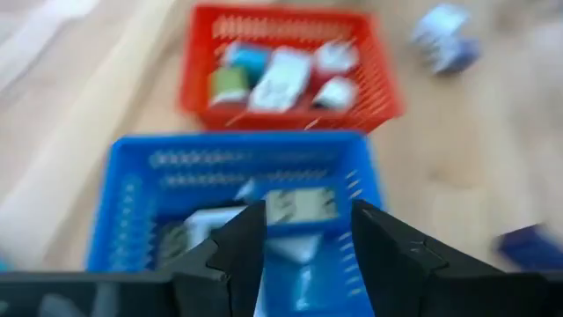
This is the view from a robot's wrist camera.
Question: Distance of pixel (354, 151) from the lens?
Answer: Roughly 18.7 centimeters

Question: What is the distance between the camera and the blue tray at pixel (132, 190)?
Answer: Roughly 16.7 centimeters

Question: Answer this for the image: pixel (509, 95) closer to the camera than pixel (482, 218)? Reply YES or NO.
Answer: NO

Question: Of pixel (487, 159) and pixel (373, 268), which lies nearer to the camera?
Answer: Pixel (373, 268)

